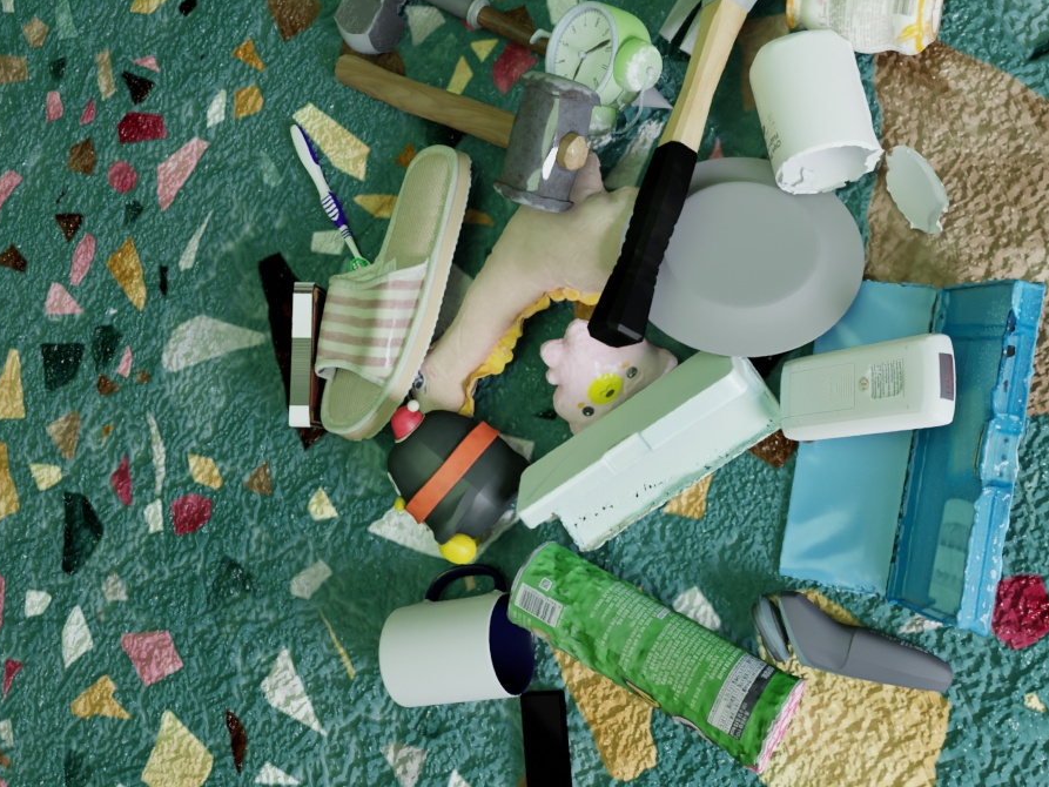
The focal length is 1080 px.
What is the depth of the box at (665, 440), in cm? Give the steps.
Edge pixels: (527, 526), (759, 373)
True size across the line of sight ≈ 21.0 cm
Apparent size = √((759 − 527)² + (526 − 373)²) = 278 px
Distance from the camera = focal length × true size / apparent size = 1080 × 21.0 / 278 = 81.6 cm
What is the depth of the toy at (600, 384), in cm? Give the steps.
Edge pixels: (559, 417), (662, 347)
True size across the line of sight ≈ 9.6 cm
Apparent size = √((662 − 559)² + (417 − 347)²) = 125 px
Distance from the camera = focal length × true size / apparent size = 1080 × 9.6 / 125 = 82.9 cm
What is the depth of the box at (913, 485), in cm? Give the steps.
Edge pixels: (1012, 280), (957, 628)
True size across the line of sight ≈ 24.6 cm
Apparent size = √((1012 − 957)² + (628 − 280)²) = 352 px
Distance from the camera = focal length × true size / apparent size = 1080 × 24.6 / 352 = 75.5 cm
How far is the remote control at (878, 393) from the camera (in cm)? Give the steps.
Edge pixels: (779, 397), (955, 377)
True size across the line of sight ≈ 12.2 cm
Apparent size = √((955 − 779)² + (397 − 377)²) = 177 px
Distance from the camera = focal length × true size / apparent size = 1080 × 12.2 / 177 = 74.4 cm
